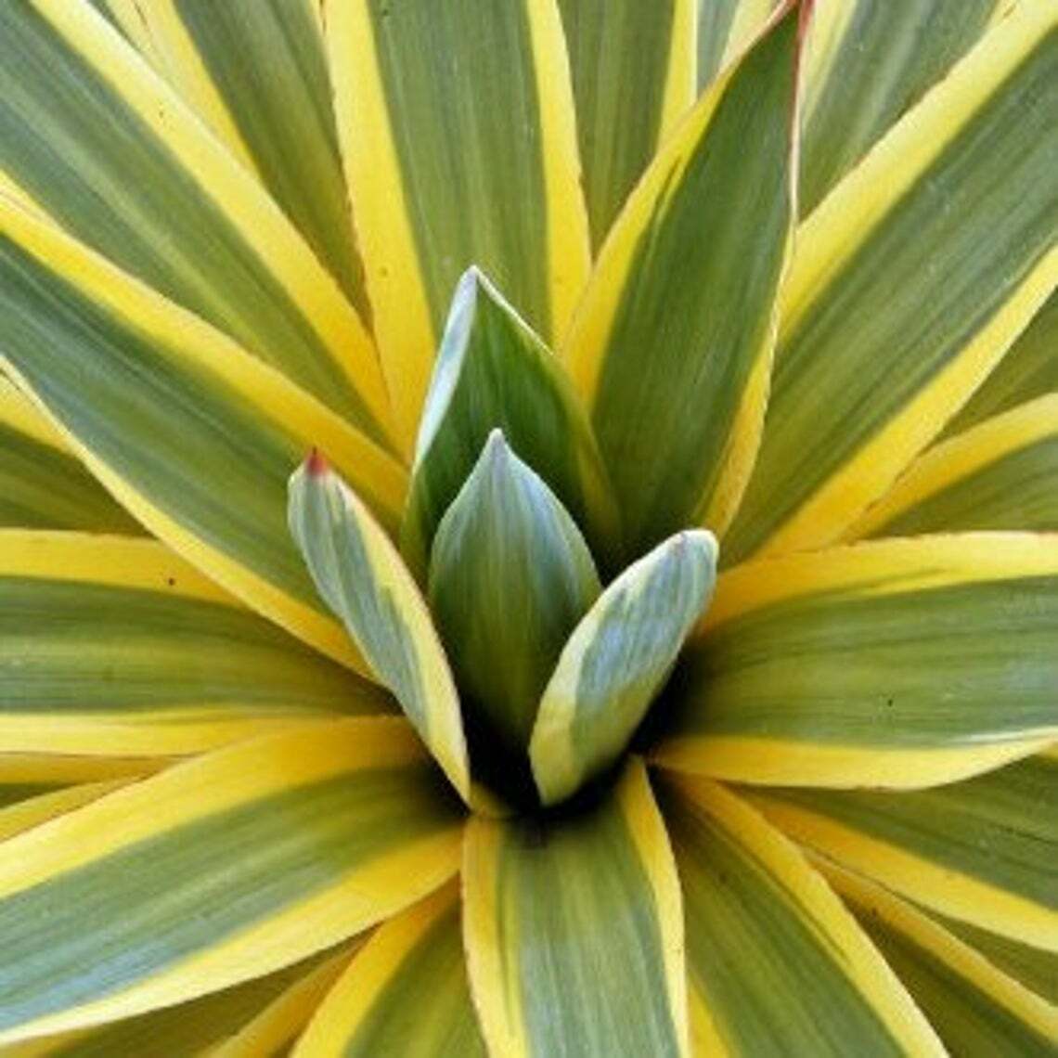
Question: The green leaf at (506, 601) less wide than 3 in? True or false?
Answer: True.

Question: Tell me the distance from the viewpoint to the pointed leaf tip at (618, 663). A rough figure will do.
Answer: 37 in.

